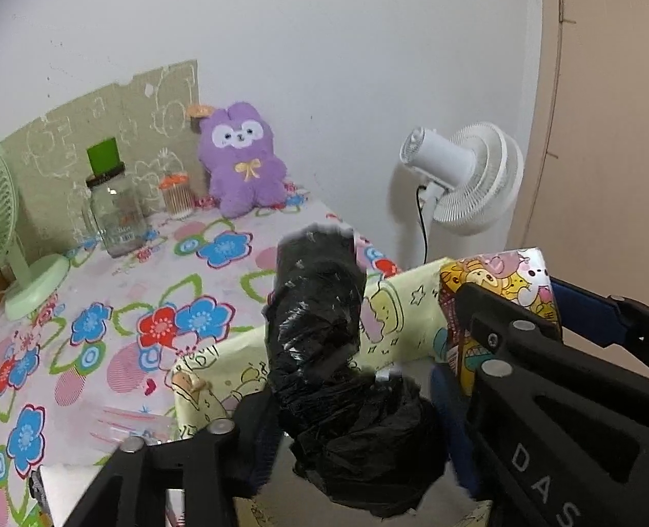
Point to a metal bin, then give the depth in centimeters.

No metal bin visible

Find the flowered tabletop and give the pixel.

<101, 338>

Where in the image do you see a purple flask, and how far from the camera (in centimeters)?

Not in this picture

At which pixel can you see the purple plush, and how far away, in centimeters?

<242, 162>, 49 cm

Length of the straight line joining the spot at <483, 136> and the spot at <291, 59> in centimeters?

45 cm

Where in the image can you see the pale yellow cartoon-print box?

<409, 307>

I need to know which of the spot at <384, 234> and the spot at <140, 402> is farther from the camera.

The spot at <384, 234>

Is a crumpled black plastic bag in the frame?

Yes

